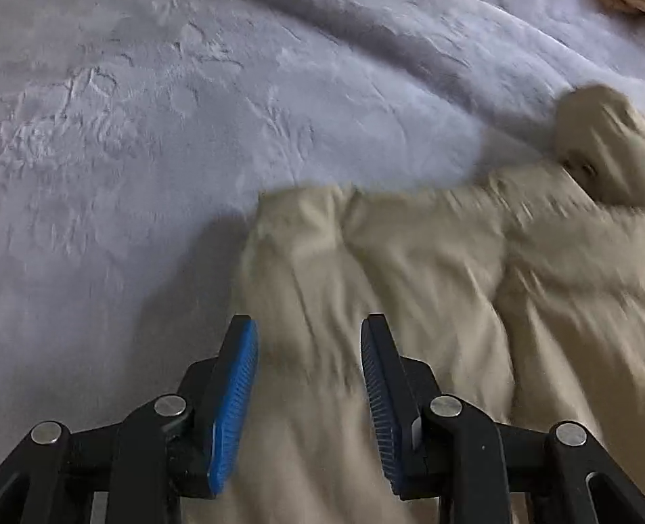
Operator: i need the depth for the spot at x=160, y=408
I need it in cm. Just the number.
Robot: 7
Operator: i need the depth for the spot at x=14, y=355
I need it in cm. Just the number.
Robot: 18
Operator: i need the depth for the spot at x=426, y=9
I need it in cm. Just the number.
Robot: 28
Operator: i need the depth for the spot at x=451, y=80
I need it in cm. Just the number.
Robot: 26
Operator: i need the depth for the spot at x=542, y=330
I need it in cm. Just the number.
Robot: 14
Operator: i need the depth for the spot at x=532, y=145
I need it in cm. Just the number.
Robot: 25
